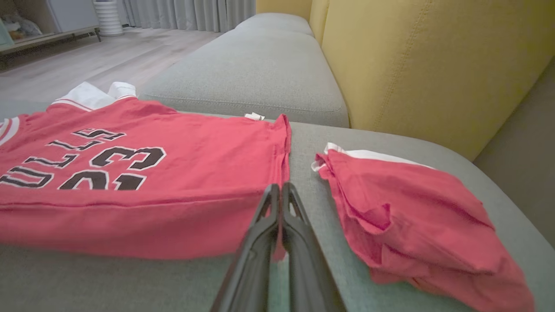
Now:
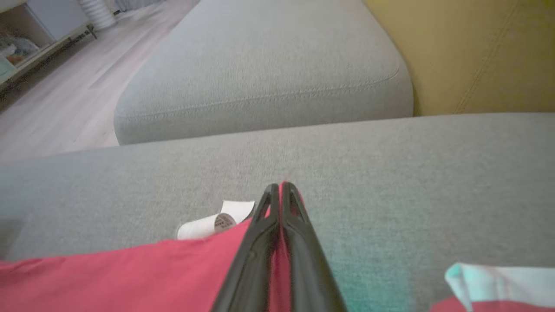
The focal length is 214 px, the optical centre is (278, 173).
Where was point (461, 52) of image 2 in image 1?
[371, 102]
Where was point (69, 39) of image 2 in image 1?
[73, 34]
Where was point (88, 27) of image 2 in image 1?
[96, 29]
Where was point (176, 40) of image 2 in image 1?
[197, 59]
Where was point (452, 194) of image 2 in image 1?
[340, 145]
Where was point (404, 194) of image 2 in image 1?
[320, 142]
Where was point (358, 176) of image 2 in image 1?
[301, 134]
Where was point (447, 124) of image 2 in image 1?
[352, 129]
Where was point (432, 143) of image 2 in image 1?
[341, 132]
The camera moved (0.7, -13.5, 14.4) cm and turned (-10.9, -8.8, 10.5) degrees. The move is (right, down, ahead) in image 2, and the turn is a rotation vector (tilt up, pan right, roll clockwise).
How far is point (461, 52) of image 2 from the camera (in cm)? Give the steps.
In image 1: (371, 102)
Lens distortion: too large to triangulate
Estimated depth ≈ 26.0 cm
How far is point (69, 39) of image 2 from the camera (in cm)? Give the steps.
In image 1: (73, 34)
Lens distortion: too large to triangulate
Estimated depth ≈ 214.3 cm
